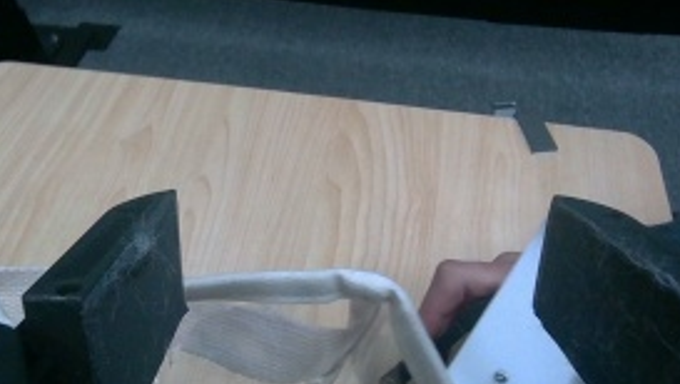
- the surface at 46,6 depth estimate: 1.68 m
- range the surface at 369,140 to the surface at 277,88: 1.05 m
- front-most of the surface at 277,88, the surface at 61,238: The surface at 61,238
